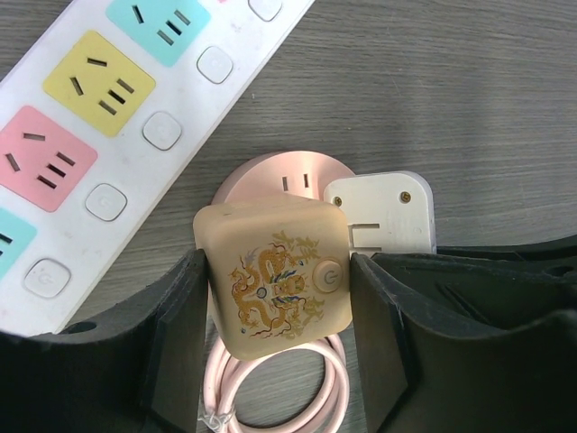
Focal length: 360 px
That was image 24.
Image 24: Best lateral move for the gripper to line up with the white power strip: left.
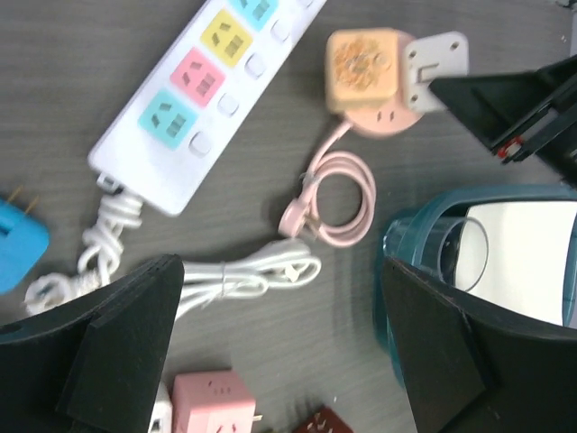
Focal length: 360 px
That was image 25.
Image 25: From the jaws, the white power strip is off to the left as seen in the photo.
